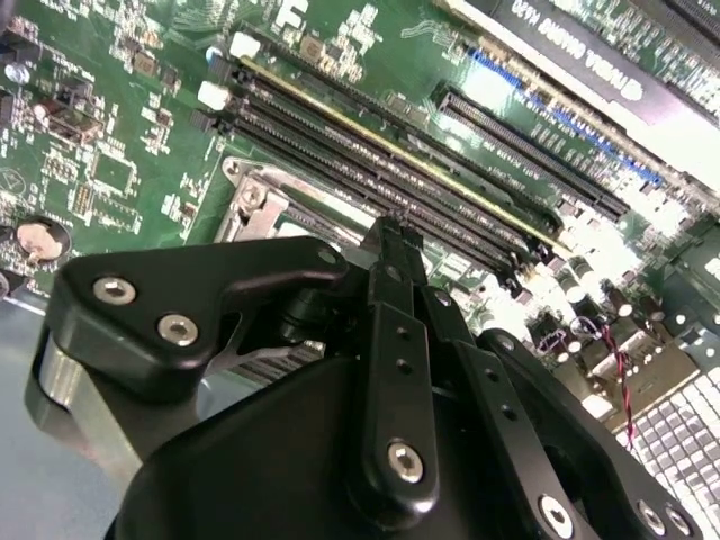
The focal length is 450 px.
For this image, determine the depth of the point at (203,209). The depth is 0.198 m.
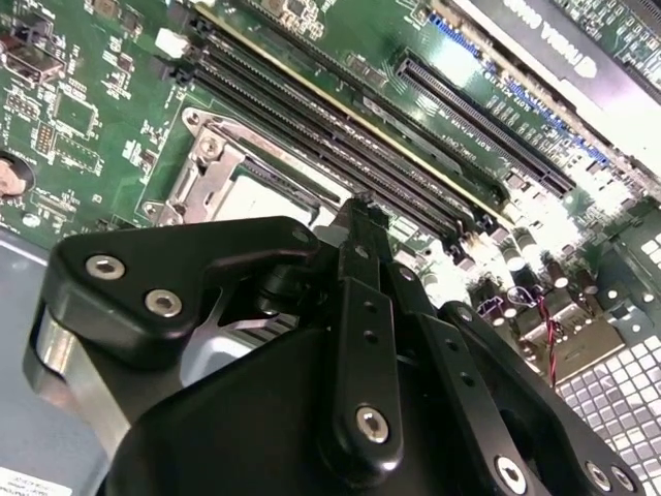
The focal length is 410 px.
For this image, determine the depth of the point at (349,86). The depth is 0.152 m.
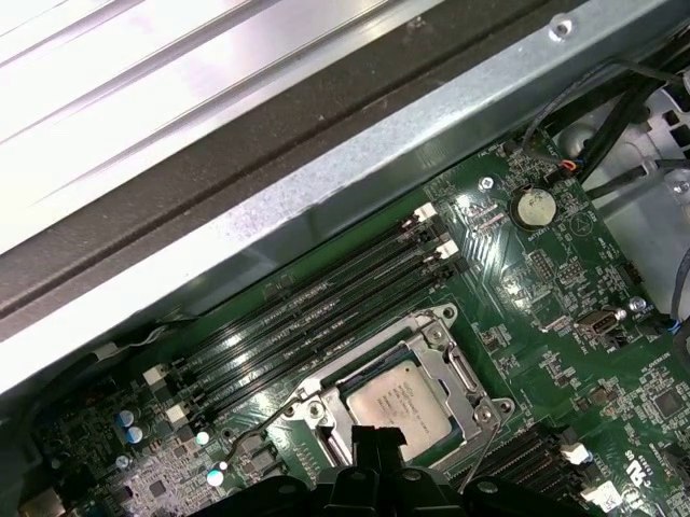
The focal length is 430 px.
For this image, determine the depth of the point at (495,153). The depth is 0.222 m.
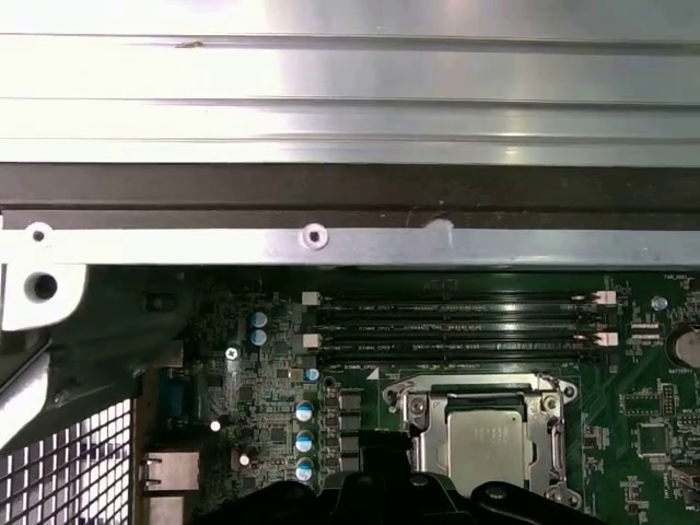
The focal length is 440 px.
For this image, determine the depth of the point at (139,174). The depth is 0.078 m.
